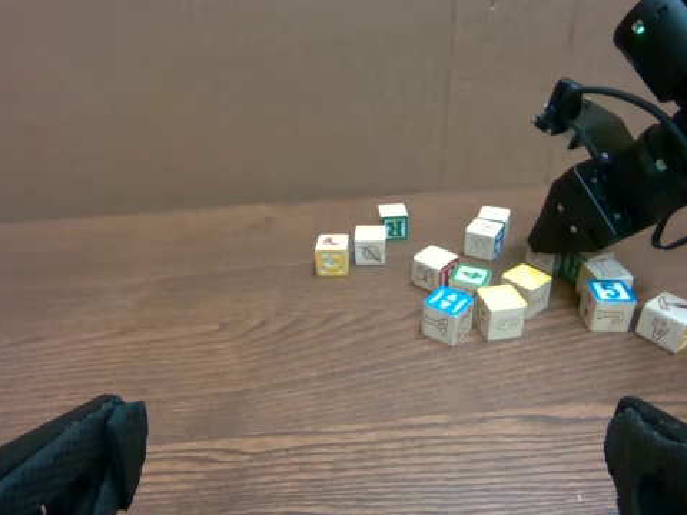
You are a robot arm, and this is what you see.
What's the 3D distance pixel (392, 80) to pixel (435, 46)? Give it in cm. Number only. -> 6.3
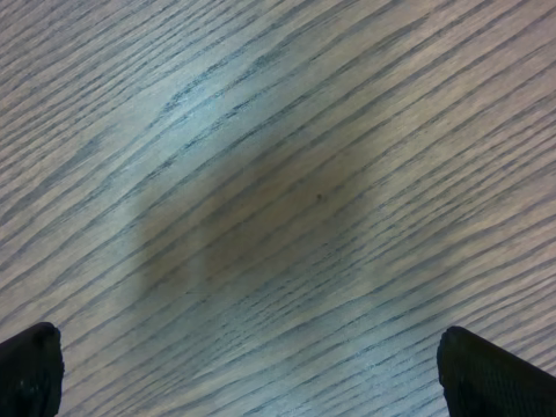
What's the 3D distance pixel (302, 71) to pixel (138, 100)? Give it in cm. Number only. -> 7.2
